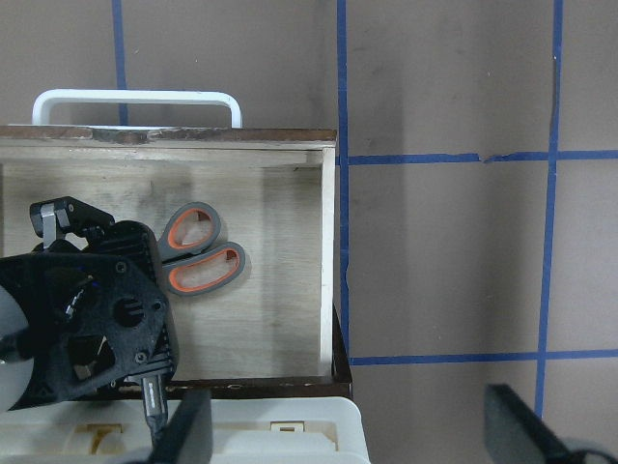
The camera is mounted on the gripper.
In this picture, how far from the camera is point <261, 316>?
39.8 centimetres.

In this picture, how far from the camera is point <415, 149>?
49.8 centimetres.

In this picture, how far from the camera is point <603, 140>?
50.0 centimetres.

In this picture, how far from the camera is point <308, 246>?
39.6 centimetres.

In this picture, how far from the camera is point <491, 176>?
50.4 centimetres.

